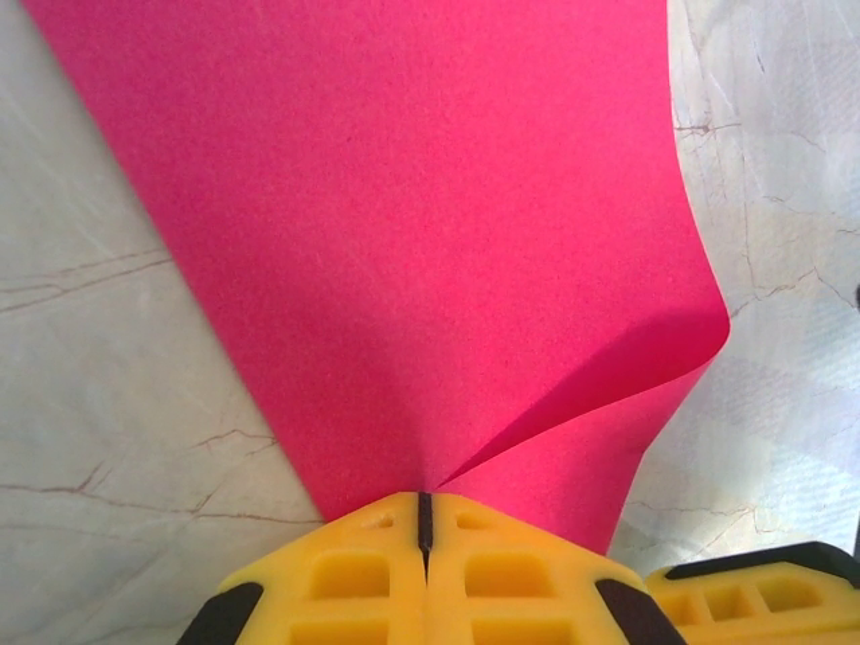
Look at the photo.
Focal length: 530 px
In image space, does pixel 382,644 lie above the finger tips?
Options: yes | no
no

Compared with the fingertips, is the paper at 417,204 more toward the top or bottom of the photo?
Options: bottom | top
top

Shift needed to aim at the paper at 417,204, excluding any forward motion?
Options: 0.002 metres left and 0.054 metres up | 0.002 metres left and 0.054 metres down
0.002 metres left and 0.054 metres up

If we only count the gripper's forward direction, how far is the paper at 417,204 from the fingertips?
0.010 metres.

